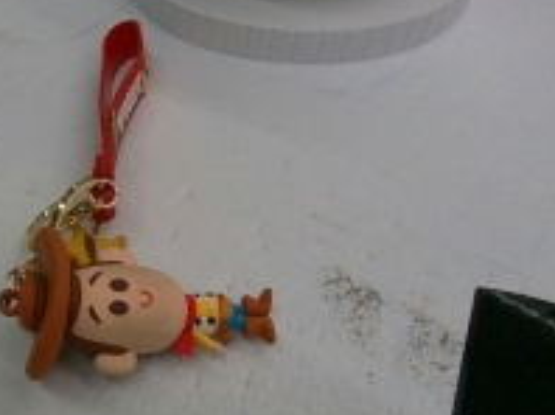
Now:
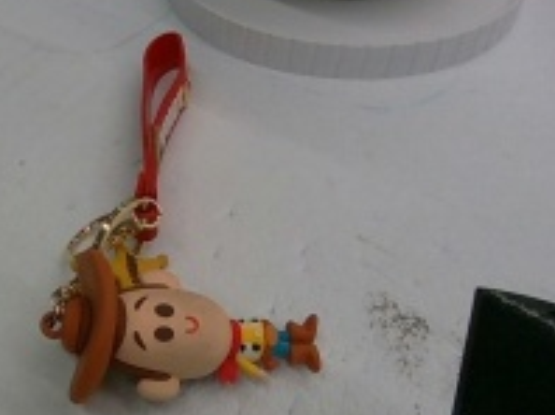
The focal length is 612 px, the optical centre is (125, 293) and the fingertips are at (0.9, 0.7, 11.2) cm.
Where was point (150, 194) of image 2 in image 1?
[106, 175]
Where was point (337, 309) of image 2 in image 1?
[293, 284]
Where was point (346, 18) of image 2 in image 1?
[302, 5]
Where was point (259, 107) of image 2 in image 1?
[217, 93]
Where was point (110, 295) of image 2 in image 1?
[64, 271]
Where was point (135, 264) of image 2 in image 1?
[93, 244]
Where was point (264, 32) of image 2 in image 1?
[222, 19]
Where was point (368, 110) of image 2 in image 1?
[324, 94]
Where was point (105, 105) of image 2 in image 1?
[64, 92]
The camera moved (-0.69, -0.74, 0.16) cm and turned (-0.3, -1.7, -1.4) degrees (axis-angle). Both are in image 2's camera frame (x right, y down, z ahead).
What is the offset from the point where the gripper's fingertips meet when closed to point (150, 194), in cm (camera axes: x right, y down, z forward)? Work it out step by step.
Same point in image 1: (106, 175)
Lens distortion: small
Without the rotation = (106, 175) rotated by (0.3, 1.7, 1.4) degrees = (127, 172)
Disparity in x = 127 - 150 = -23 px
Pixels from centre = 127 - 125 = 2 px
Depth = (focal length · move right - pixels from centre · move ahead) / disparity = (612 · (-0.69) - 2 · 0.16) / (-23) = (-422.28 - 0.32) / (-23) = -422.6 / (-23) = 18.4 cm
Right of the camera = (x - centre x) · depth / focal length = (150 - 125) · 18.4 / 612 = 0.8 cm
Down from the camera = (y - centre y) · depth / focal length = (194 - 293) · 18.4 / 612 = -3.0 cm
Offset = (right, down, depth) - fingertips = (0.8, -3.0, 18.4) - (0.9, 0.7, 11.2) = (-0.1, -3.7, 7.2) cm
Between the fingers? no
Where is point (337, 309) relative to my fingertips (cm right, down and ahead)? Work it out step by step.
Same point in image 1: (293, 284)
Lens distortion: small
Without the rotation = (293, 284) rotated by (0.3, 1.7, 1.4) degrees = (313, 285)
Disparity in x = 313 - 337 = -24 px
Pixels from centre = 313 - 125 = 188 px
Depth = (focal length · move right - pixels from centre · move ahead) / disparity = (612 · (-0.69) - 188 · 0.16) / (-24) = (-422.28 - 30.08) / (-24) = -452.36 / (-24) = 18.8 cm
Right of the camera = (x - centre x) · depth / focal length = (337 - 125) · 18.8 / 612 = 6.5 cm
Down from the camera = (y - centre y) · depth / focal length = (309 - 293) · 18.8 / 612 = 0.5 cm
Offset = (right, down, depth) - fingertips = (6.5, 0.5, 18.8) - (0.9, 0.7, 11.2) = (5.6, -0.2, 7.6) cm
Between the fingers? no
